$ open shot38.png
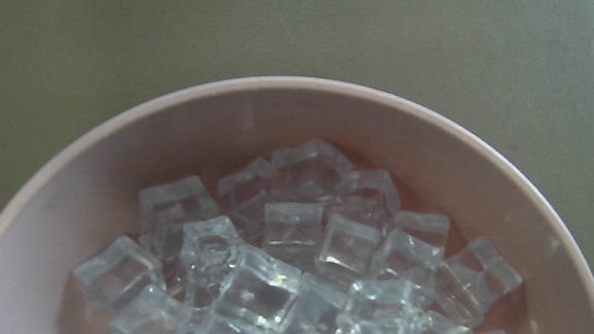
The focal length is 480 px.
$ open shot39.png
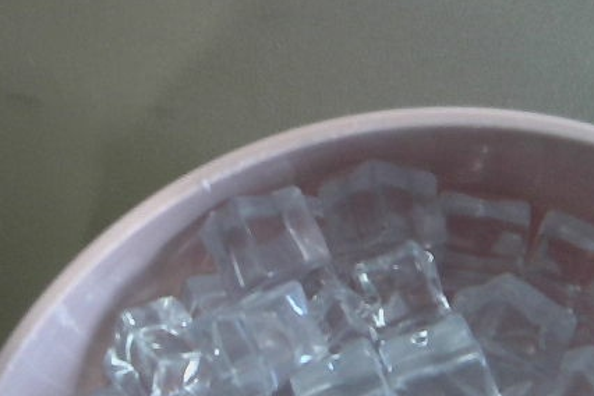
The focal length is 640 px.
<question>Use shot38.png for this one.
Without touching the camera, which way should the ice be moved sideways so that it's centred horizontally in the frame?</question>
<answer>right</answer>
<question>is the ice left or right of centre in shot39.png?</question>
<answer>right</answer>
